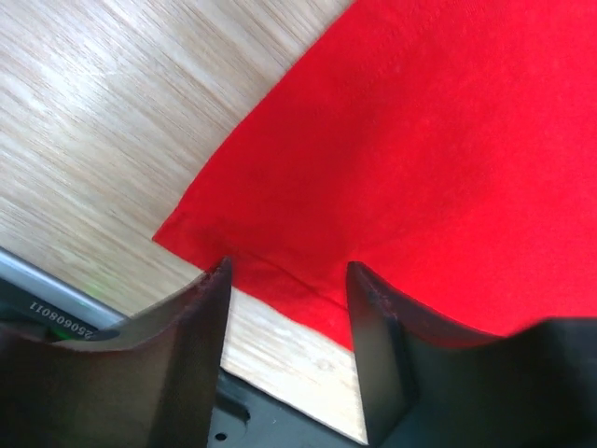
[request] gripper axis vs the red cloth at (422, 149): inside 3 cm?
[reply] no
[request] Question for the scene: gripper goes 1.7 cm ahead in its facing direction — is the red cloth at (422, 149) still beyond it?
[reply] yes
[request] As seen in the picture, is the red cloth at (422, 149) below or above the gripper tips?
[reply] above
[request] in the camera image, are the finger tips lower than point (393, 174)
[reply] yes
